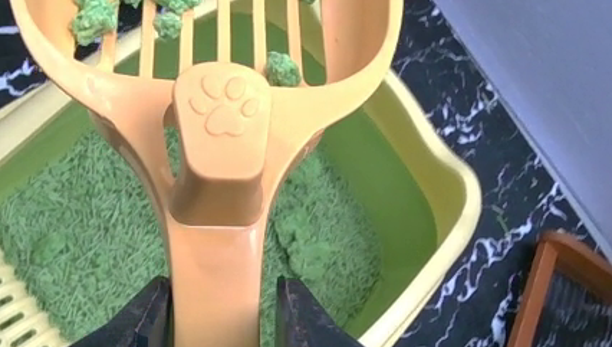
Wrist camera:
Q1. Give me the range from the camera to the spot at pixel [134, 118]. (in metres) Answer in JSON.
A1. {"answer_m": 0.135}

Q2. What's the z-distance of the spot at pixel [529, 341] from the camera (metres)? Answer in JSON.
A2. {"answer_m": 0.567}

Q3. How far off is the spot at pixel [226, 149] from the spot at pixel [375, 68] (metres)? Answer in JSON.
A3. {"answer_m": 0.057}

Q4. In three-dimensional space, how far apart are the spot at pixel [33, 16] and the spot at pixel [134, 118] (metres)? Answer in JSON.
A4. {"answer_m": 0.038}

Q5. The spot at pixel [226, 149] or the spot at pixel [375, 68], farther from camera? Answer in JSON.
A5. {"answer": "spot at pixel [375, 68]"}

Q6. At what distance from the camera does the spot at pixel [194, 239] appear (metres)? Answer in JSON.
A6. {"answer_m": 0.126}

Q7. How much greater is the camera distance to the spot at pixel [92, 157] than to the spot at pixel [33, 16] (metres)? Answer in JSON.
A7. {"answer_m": 0.318}

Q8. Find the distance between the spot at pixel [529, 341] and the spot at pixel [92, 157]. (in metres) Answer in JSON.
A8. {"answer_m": 0.411}

